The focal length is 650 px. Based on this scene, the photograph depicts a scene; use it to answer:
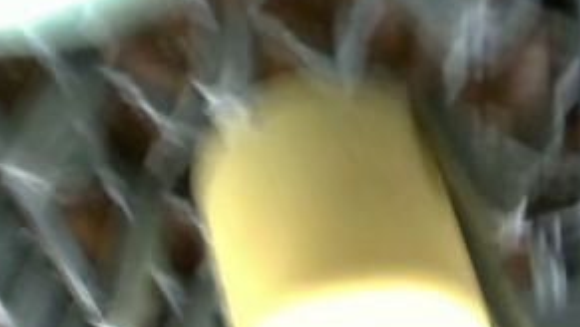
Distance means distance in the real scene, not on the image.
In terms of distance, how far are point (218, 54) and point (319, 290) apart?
3.90 inches

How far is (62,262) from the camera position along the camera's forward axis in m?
0.233

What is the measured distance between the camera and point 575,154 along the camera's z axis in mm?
246

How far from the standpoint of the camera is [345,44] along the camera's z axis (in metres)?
0.214

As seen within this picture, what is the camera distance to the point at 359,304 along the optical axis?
0.153 m

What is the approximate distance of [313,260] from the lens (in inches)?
6.19

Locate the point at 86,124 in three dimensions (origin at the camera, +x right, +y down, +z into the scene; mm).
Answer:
(-72, -14, 223)

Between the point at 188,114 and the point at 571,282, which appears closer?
the point at 188,114

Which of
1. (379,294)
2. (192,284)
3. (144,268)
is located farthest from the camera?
(192,284)

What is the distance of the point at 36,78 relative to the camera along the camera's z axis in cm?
22.2

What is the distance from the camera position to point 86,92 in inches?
8.59

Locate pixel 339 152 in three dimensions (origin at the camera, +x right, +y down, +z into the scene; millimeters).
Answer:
(13, -3, 181)

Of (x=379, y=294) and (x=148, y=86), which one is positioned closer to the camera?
(x=379, y=294)

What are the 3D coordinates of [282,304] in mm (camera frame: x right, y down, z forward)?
(-2, 33, 153)

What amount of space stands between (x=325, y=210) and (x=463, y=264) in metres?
0.035

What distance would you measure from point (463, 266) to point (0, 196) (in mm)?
156

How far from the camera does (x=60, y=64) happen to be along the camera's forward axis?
0.217 m

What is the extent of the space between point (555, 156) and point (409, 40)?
0.069 m

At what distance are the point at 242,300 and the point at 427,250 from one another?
0.154ft

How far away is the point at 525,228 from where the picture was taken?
0.261 m

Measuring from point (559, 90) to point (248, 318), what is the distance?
5.39 inches

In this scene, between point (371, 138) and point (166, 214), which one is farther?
point (166, 214)

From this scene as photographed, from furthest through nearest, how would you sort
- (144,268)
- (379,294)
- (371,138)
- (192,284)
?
(192,284), (144,268), (371,138), (379,294)
